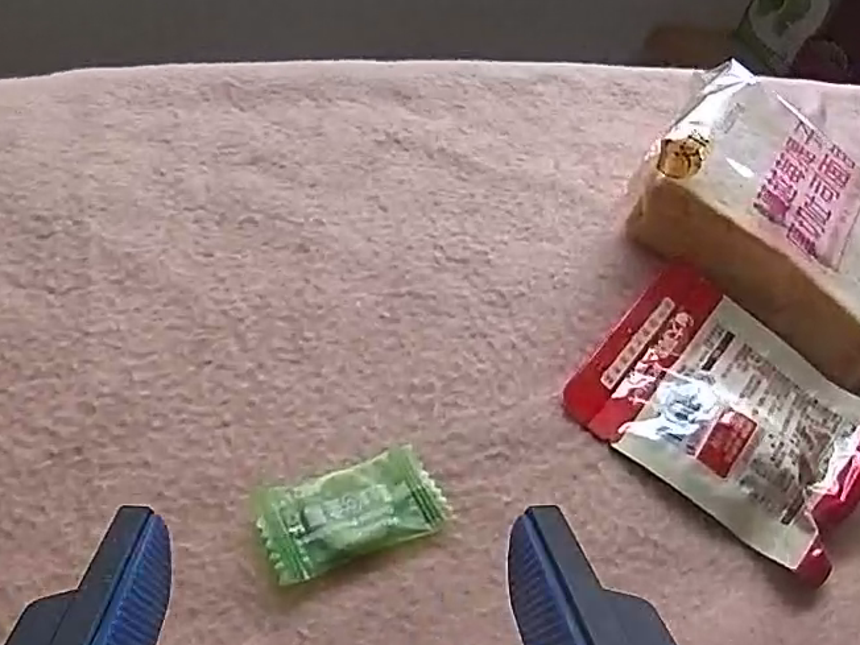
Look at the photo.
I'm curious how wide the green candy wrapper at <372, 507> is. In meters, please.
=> ~0.022 meters.
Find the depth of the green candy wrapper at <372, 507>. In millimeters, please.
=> ~194 millimeters.
